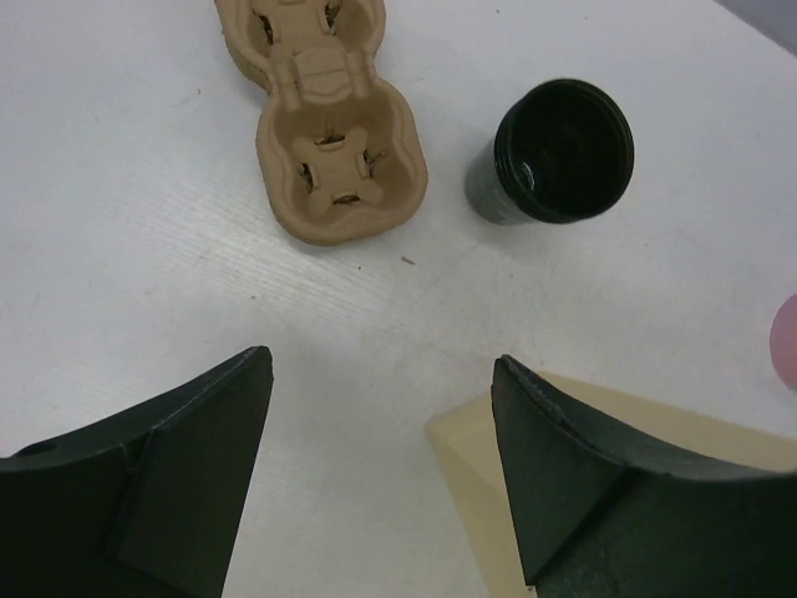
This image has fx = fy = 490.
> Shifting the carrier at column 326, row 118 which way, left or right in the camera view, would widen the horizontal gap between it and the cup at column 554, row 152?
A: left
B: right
A: left
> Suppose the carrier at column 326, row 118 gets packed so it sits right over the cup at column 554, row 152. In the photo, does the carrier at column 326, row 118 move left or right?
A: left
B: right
B: right
